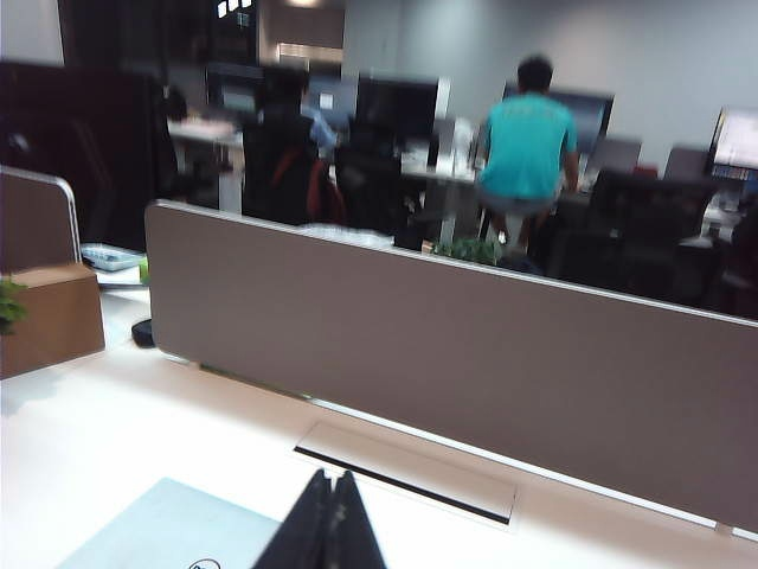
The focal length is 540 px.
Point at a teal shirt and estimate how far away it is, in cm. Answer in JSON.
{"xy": [533, 129], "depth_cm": 293.3}
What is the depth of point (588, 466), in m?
0.88
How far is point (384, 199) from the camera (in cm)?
298.8
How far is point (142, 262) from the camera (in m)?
1.56
